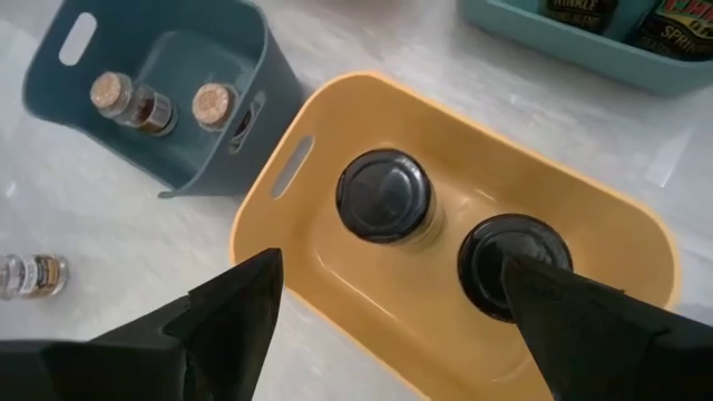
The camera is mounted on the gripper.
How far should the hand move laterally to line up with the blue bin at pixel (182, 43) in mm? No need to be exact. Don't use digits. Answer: Left: one hundred eighty-three millimetres
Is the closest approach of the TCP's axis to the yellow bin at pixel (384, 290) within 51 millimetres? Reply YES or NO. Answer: NO
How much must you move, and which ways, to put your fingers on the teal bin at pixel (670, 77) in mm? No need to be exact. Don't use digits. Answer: Right: one hundred sixty-one millimetres / up: fifty-one millimetres / forward: one hundred fourteen millimetres
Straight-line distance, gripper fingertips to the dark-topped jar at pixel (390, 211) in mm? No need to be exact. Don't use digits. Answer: Fifty-one millimetres
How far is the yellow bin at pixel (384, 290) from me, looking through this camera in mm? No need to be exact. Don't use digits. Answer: Two hundred fifty-five millimetres
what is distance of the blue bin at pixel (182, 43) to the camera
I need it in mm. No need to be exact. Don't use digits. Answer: Three hundred forty-eight millimetres
